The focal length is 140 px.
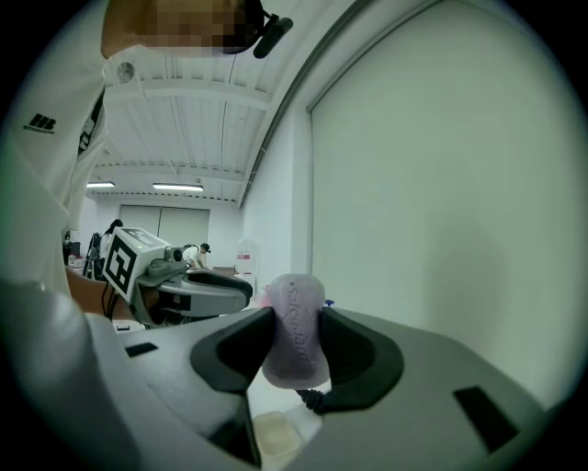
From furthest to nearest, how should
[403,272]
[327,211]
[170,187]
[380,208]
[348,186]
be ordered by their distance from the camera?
[170,187] → [327,211] → [348,186] → [380,208] → [403,272]

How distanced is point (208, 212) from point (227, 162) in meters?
2.420

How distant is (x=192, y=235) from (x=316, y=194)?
180.10 inches

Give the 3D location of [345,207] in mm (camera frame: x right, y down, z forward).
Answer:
(274, -157, 722)

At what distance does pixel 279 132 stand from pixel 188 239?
14.031ft

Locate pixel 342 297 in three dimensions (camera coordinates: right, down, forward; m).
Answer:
(0.248, 0.326, 0.683)

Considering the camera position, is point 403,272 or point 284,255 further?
point 284,255

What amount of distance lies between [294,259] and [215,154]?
8.524 feet

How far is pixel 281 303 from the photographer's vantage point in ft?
0.347

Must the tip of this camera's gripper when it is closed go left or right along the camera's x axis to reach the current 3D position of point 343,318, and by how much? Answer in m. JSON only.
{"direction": "right", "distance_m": 0.039}

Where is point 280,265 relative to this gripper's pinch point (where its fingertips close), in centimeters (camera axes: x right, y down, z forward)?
(-10.7, 16.9, 93.6)

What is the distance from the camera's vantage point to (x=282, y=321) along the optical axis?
10.1cm

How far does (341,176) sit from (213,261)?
452.9 cm

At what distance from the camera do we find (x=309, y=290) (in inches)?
4.35

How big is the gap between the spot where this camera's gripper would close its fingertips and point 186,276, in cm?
14.6

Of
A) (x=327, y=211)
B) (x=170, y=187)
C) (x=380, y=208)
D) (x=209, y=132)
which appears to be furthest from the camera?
(x=170, y=187)

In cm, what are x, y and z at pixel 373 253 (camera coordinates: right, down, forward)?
(33.8, 7.4, 55.4)

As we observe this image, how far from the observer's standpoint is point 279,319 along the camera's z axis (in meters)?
0.102

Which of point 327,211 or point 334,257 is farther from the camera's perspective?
point 327,211

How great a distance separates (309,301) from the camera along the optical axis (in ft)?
0.352

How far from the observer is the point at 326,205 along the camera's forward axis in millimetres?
876

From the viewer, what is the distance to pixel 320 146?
98.0cm

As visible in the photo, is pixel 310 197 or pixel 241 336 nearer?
pixel 241 336

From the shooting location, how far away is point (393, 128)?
0.458 m

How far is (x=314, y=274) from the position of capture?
0.921m

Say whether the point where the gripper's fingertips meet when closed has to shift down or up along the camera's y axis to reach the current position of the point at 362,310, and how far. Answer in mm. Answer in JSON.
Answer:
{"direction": "down", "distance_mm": 288}

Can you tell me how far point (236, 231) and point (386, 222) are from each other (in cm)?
459.1
